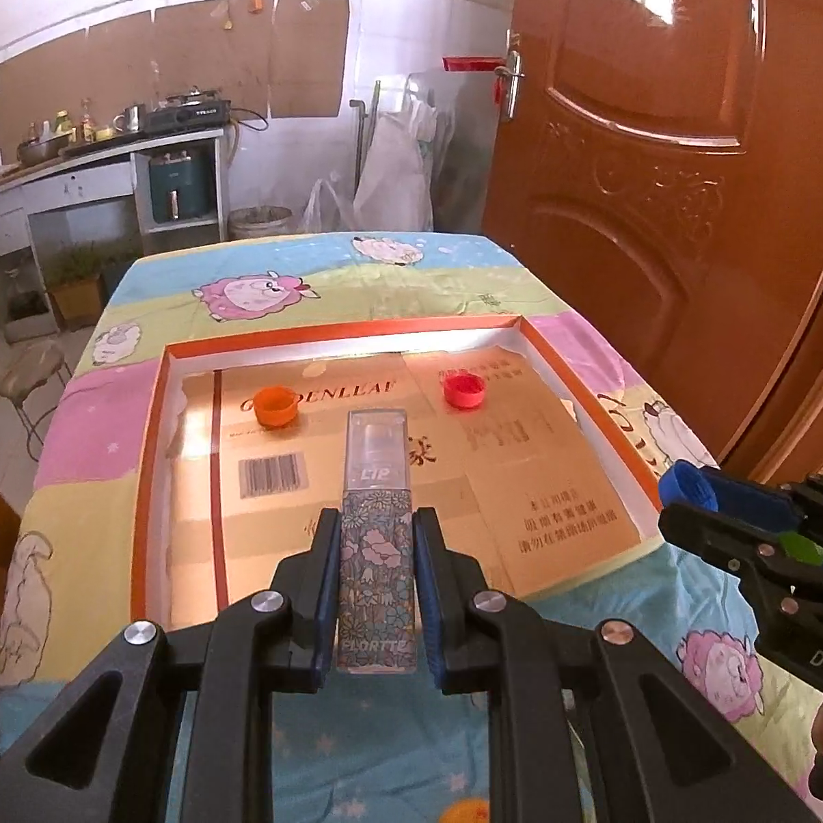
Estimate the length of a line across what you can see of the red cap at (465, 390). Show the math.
Actual span ≈ 3.1 cm
Opposite edges: (443, 390), (485, 390)
Apparent span = 485 − 443 = 42 px
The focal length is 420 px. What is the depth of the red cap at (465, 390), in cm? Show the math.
Distance from the camera = focal length × actual span ÷ apparent span = 420 × 3.1 ÷ 42 = 31.0 cm
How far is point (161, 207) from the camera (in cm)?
135.5
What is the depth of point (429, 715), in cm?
15.3
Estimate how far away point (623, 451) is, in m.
0.250
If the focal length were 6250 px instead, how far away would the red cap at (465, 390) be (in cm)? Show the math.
Distance from the camera = focal length × actual span ÷ apparent span = 6250 × 3.1 ÷ 42 = 461.3 cm
